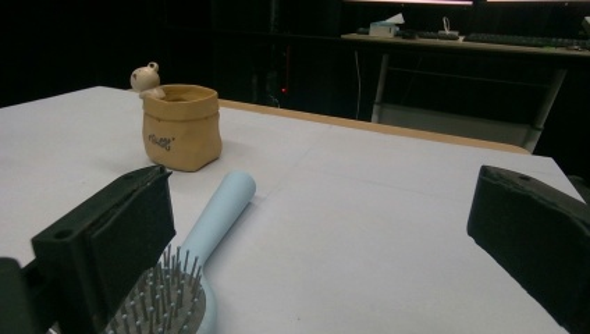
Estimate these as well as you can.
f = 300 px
(1) What's the distance to the brush from the camera position? Reply in plain English.
Solution: The distance from the camera to the brush is 20.9 centimeters.
(2) I'd like to know the width of the pot. Reply in plain English.
Solution: The width of the pot is 7.8 centimeters.
(3) From the camera, how far is the pot? Reply in plain English.
Solution: The pot appears at a camera distance of 29.5 centimeters.
